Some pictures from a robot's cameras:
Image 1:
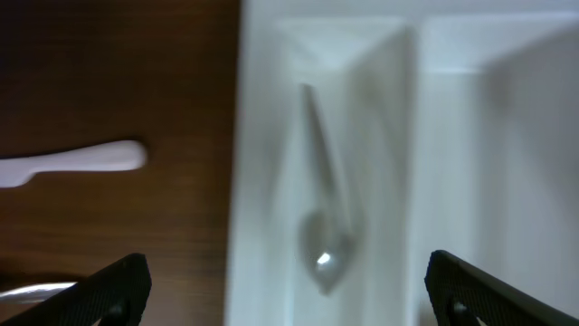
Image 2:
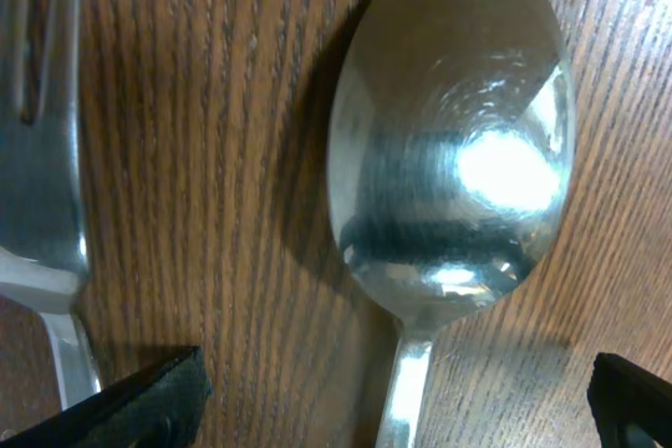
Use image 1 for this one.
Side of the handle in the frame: left.
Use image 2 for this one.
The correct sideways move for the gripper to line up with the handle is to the left.
